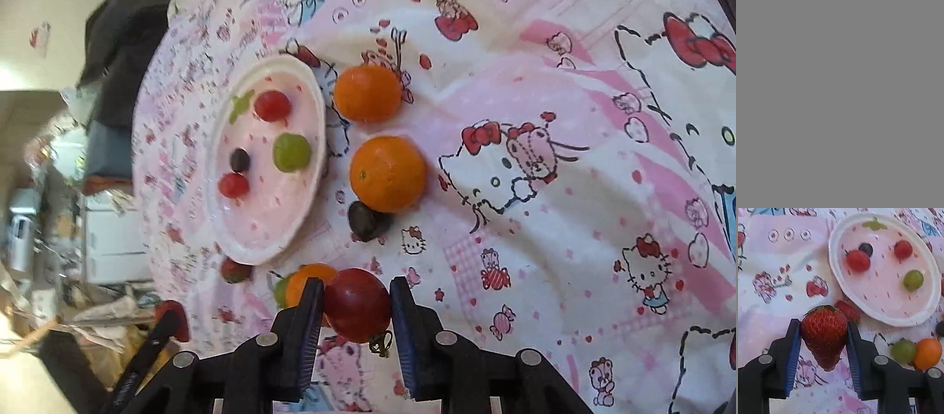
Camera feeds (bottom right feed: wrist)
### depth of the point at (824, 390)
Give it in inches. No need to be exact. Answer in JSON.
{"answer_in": 7}

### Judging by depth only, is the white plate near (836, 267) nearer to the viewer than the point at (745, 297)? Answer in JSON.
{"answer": false}

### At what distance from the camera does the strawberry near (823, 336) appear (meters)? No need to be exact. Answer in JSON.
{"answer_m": 0.11}

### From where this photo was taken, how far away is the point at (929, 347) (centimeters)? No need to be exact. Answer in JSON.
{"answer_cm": 21}

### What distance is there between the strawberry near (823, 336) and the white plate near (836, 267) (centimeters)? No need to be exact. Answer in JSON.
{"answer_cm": 13}

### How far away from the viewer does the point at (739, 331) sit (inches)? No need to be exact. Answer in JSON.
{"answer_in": 6}

